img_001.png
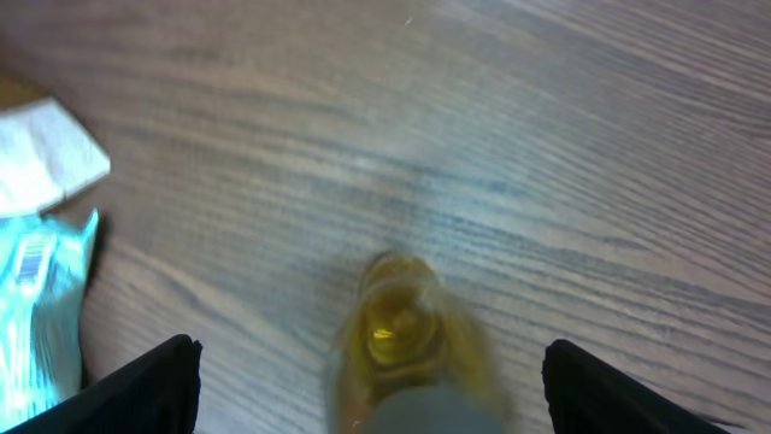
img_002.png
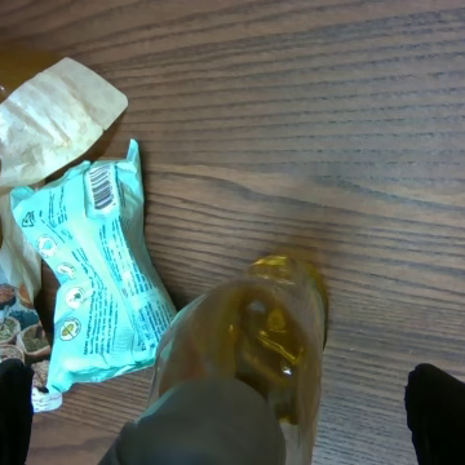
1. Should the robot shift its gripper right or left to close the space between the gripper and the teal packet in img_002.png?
left
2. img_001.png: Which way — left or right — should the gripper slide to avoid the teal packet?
right
